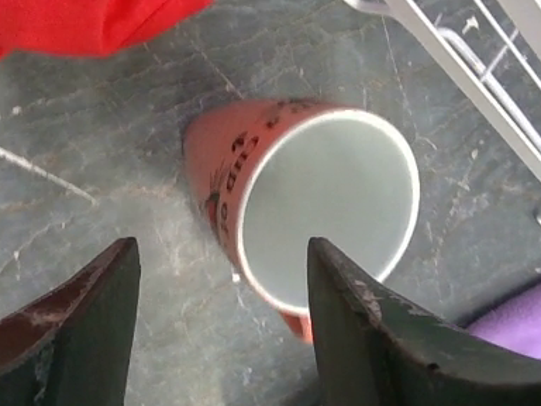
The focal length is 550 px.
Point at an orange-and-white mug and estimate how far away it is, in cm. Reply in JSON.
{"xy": [344, 155], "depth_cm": 19.4}
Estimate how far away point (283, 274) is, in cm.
18.0
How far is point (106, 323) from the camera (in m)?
0.106
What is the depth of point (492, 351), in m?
0.077
